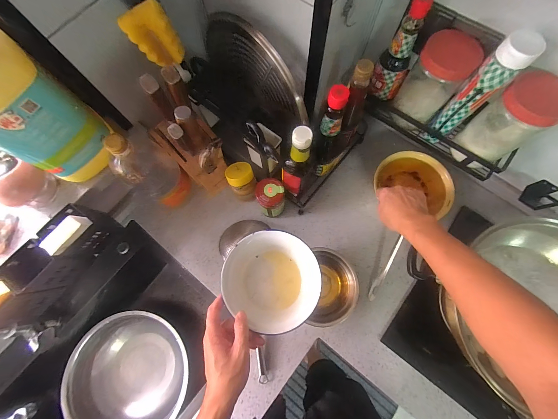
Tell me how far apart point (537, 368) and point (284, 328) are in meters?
0.297

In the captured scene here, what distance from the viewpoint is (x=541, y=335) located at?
0.245m

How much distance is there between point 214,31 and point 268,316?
549 millimetres

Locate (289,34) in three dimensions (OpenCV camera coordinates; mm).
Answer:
(17, -295, 410)

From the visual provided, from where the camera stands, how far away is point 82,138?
42.1 cm

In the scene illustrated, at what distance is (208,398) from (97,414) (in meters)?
0.585

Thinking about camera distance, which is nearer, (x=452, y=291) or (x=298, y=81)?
(x=452, y=291)

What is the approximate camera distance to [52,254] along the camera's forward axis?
0.421 meters

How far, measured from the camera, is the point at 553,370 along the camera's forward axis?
0.224 meters

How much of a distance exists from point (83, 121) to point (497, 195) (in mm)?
924

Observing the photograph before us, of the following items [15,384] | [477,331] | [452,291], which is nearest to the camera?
[477,331]

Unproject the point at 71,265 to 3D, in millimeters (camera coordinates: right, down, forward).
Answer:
(-421, 113, 491)

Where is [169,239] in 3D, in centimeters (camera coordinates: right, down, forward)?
(-29.1, 8.0, 64.3)

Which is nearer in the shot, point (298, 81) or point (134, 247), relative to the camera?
point (298, 81)

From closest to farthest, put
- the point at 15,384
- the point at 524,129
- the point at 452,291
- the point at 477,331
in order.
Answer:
the point at 477,331
the point at 452,291
the point at 524,129
the point at 15,384

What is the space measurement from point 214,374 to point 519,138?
643 mm

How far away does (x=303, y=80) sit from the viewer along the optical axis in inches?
18.54

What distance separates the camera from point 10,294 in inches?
16.48

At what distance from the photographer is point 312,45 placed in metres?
0.398

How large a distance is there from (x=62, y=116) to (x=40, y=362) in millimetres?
629

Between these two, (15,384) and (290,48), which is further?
(15,384)

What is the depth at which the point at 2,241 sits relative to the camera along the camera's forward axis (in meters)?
0.448

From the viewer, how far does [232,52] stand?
46.8 cm
